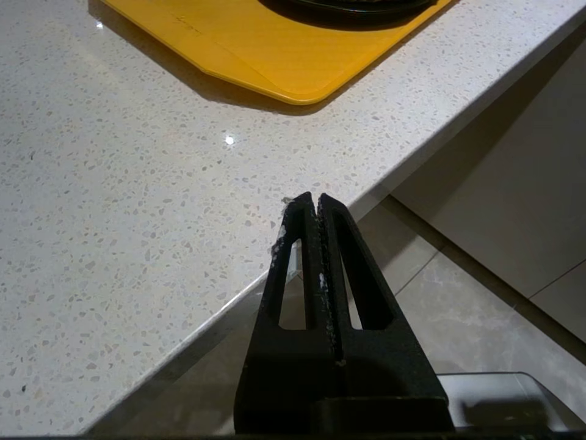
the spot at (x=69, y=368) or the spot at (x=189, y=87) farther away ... The spot at (x=189, y=87).
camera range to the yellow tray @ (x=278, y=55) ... 0.326 m.
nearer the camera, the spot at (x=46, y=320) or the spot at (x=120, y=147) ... The spot at (x=46, y=320).
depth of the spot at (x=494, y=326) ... 1.064 m.
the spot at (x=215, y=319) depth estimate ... 0.214 m.
